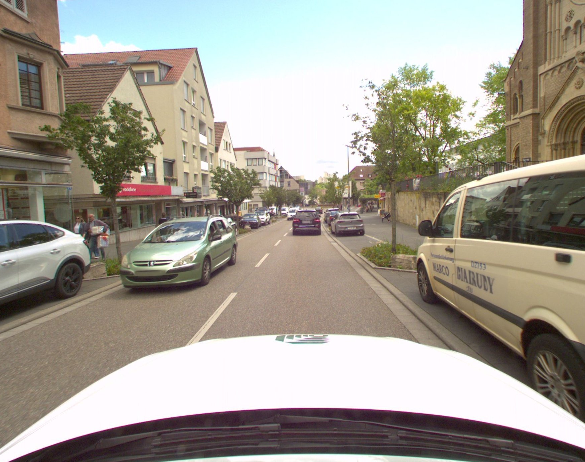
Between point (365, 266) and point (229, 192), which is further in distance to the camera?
point (229, 192)

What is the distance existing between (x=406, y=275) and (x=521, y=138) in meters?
19.4

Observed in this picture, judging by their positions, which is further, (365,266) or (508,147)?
(508,147)

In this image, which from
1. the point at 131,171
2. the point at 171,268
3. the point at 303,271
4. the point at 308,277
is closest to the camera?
the point at 171,268

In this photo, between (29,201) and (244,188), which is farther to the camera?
(244,188)

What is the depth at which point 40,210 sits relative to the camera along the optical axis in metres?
11.6

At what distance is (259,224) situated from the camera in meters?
32.5

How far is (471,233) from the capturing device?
336 centimetres

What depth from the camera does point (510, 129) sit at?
23057 millimetres

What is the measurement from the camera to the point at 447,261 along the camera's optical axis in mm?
4105

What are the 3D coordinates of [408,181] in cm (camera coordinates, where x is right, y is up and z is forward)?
(945, 401, 2600)

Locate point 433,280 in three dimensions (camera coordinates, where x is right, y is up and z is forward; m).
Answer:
(2.14, -0.74, 4.92)

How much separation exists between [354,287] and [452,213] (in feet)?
9.50

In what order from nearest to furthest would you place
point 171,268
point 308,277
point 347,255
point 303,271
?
point 171,268 < point 308,277 < point 303,271 < point 347,255

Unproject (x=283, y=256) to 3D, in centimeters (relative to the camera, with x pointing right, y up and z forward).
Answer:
(-28, -85, 1123)

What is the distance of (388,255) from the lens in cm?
914

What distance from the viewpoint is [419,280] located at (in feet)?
18.3

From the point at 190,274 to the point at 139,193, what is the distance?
14.4 metres

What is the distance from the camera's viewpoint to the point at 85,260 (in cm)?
698

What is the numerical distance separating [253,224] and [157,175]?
1030 cm

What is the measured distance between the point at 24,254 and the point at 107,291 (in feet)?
6.30

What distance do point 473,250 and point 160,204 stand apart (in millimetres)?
23875

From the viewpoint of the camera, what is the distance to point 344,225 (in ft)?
62.9
